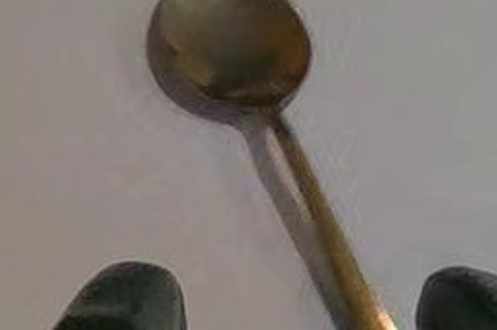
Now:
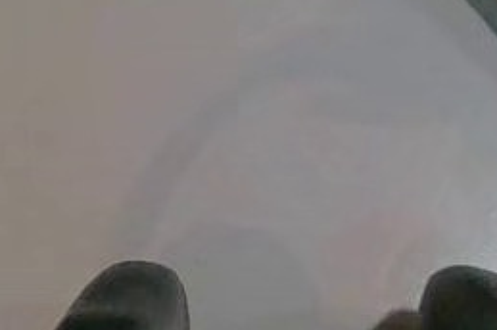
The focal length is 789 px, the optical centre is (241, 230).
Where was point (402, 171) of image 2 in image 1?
out of view
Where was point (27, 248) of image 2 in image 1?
out of view
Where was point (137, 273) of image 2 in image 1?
on the gripper
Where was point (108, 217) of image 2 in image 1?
out of view
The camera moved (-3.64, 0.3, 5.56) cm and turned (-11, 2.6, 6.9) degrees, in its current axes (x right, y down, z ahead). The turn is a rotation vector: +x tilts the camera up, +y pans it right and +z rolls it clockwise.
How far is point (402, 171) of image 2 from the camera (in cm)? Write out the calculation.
Match in image 1: out of view, so can't triangulate
Depth by eye ≈ 11.9 cm
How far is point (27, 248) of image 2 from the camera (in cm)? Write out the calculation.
Match in image 1: out of view, so can't triangulate
Depth by eye ≈ 11.5 cm
